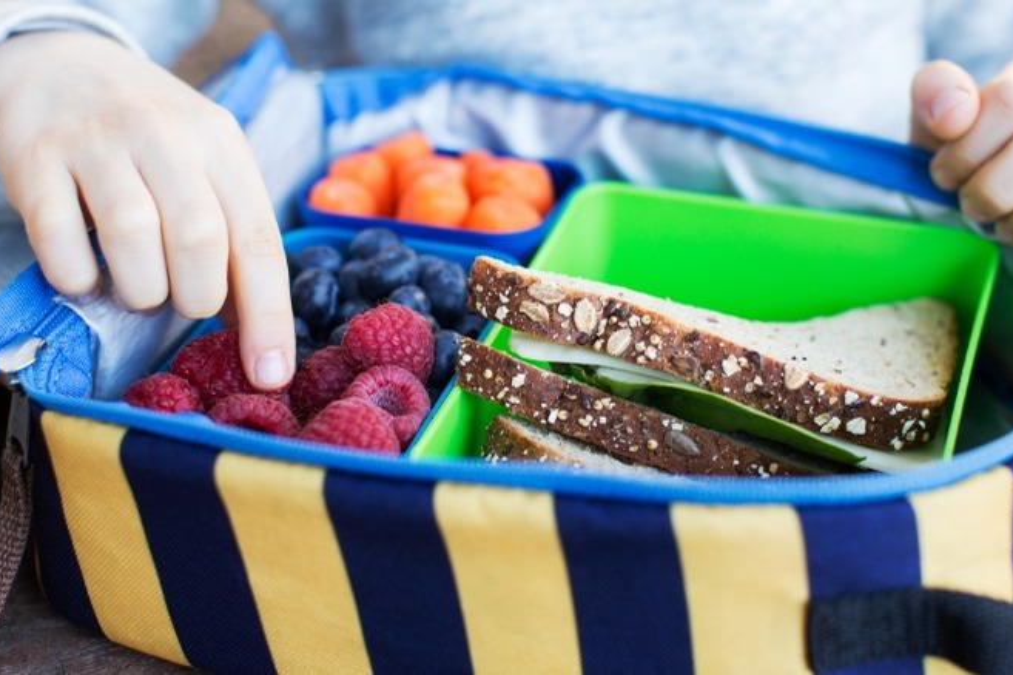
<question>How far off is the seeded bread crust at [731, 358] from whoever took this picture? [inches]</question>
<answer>12.7</answer>
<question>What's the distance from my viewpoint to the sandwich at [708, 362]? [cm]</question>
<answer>32.5</answer>
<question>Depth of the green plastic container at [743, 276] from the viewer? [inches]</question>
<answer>15.8</answer>
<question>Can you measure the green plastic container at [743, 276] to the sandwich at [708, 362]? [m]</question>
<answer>0.084</answer>
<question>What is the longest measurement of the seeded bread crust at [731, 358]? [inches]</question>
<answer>4.4</answer>
